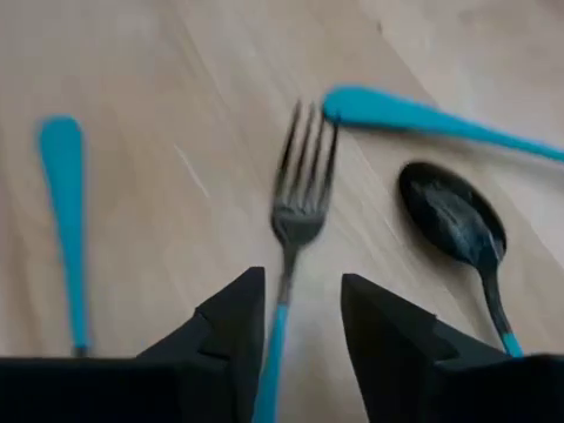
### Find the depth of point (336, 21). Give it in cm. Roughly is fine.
The camera is separated from point (336, 21) by 20 centimeters.

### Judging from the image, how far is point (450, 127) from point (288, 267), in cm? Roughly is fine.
Going straight from point (450, 127) to point (288, 267) covers 9 centimeters.

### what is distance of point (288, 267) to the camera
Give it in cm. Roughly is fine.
The camera sees point (288, 267) at a depth of 14 centimeters.

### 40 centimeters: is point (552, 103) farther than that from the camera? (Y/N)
N

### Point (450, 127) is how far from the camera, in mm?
The depth of point (450, 127) is 167 millimeters.

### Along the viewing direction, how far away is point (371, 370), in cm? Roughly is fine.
The distance between the lens and point (371, 370) is 8 centimeters.

